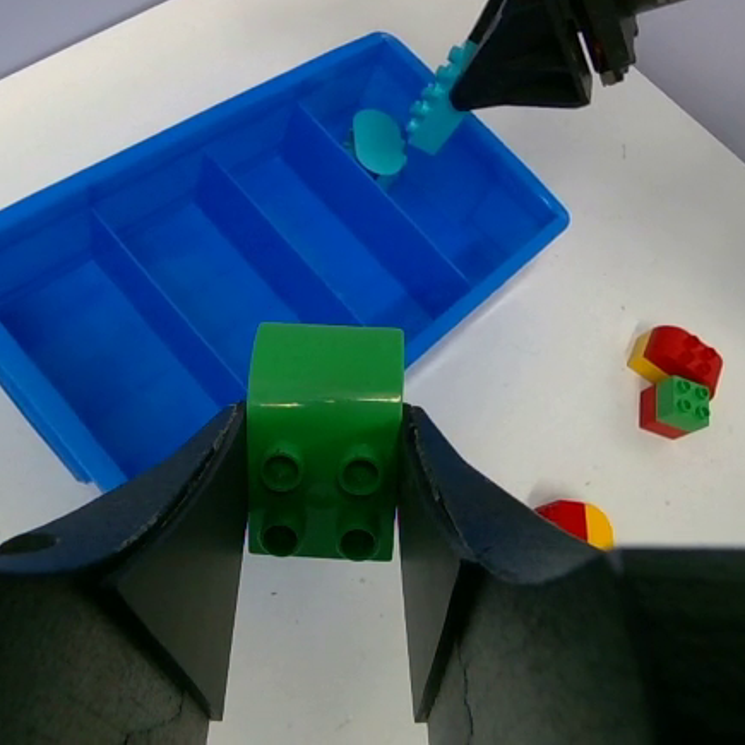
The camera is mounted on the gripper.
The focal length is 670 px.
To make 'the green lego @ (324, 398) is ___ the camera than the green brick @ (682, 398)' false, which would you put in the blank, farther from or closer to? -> farther from
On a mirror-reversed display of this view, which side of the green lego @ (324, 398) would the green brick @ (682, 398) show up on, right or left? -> left
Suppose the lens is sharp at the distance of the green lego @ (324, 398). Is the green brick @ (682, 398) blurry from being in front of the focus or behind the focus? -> behind the focus
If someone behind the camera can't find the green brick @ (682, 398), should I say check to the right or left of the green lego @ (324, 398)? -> right
